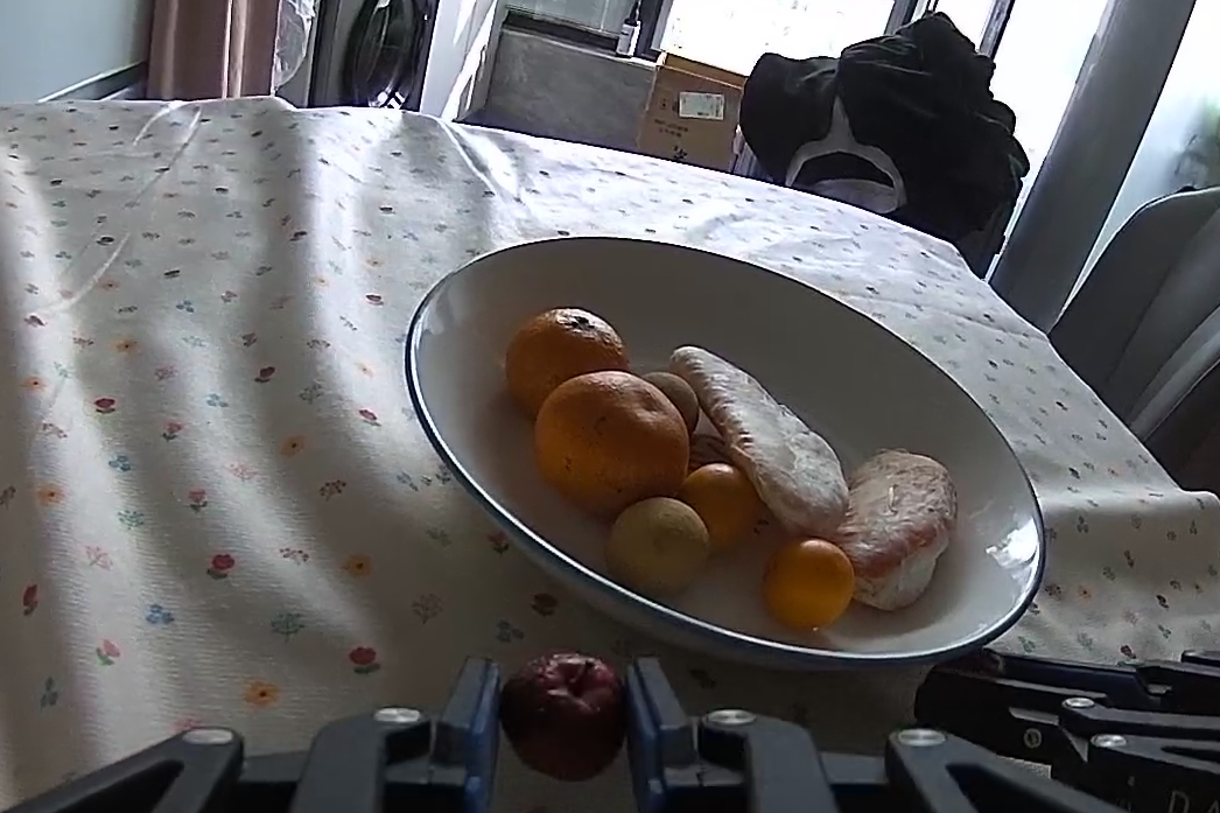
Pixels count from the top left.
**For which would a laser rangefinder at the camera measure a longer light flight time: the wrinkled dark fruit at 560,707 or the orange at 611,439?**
The orange

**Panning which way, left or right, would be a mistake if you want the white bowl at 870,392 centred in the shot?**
Left

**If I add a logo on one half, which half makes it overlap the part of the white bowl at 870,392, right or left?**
Right

